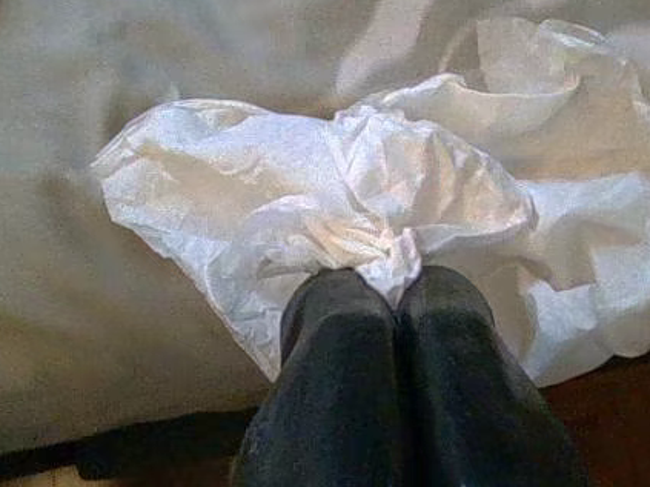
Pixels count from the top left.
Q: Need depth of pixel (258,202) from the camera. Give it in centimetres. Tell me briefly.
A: Pixel (258,202) sits 11.6 cm from the camera.
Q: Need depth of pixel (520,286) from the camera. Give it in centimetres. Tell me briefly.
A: Pixel (520,286) sits 10.7 cm from the camera.
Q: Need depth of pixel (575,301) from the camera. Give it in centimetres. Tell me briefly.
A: Pixel (575,301) sits 10.7 cm from the camera.
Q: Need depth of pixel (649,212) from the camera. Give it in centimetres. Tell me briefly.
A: Pixel (649,212) sits 11.1 cm from the camera.
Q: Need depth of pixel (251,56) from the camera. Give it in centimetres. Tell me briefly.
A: Pixel (251,56) sits 24.6 cm from the camera.
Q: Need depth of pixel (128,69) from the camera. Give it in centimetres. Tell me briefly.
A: Pixel (128,69) sits 24.6 cm from the camera.
